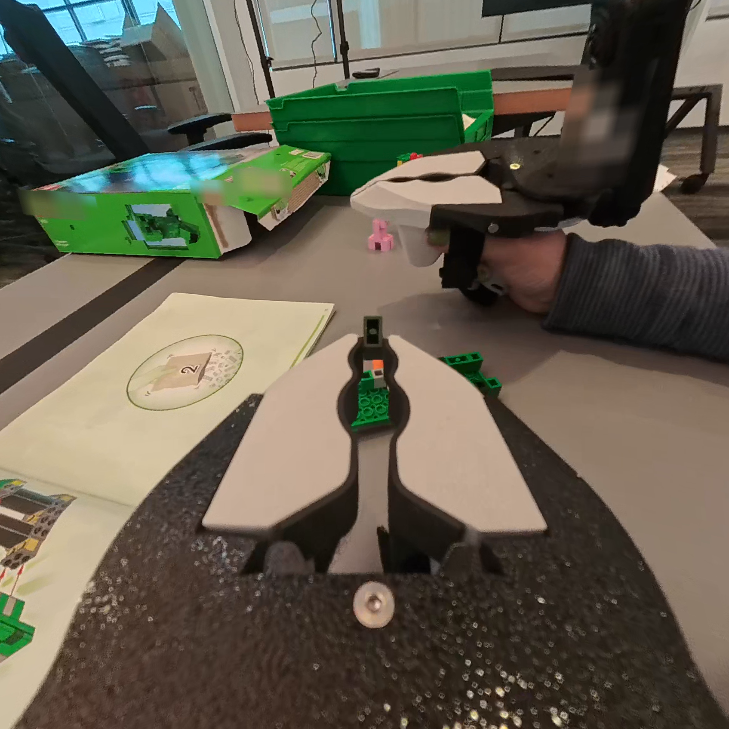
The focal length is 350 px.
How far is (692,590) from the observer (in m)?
0.14

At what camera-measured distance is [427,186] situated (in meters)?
0.21

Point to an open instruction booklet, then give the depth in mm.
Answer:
(189,375), 262 mm

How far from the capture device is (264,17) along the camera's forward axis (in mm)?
3382

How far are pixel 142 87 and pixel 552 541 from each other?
4.61 meters

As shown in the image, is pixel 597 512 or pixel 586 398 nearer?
pixel 597 512

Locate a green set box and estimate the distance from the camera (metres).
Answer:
(167,210), 0.387 metres

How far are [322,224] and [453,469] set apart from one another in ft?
1.50

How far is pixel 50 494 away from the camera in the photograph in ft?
0.60

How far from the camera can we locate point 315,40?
3.23 metres

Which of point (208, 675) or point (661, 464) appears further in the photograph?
point (661, 464)

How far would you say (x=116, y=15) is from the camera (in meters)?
3.62

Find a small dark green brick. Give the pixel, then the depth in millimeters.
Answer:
(372,329), 141 millimeters

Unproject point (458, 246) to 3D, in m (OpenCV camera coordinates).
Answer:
(0.062, -0.078, 0.225)

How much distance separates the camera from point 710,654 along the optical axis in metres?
0.12

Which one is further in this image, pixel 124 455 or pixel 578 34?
pixel 578 34

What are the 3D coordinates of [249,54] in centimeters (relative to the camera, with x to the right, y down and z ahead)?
(-112.1, -304.0, 340.7)

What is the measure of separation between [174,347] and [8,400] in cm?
11.9

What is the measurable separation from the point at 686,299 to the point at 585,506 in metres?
0.22

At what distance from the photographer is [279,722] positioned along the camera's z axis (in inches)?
1.57
